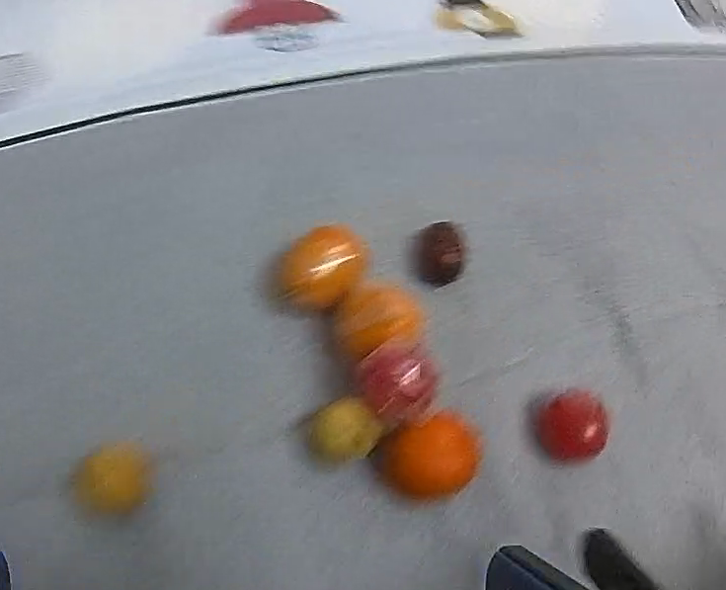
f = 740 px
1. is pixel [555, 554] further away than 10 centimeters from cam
yes
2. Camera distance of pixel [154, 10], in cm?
~42.7 centimeters
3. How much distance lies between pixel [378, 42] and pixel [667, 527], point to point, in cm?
~32.6 centimeters
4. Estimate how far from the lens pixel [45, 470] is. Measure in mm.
~270 millimeters
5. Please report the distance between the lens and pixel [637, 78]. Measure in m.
~0.473 meters
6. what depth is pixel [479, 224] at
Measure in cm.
~37.4 centimeters
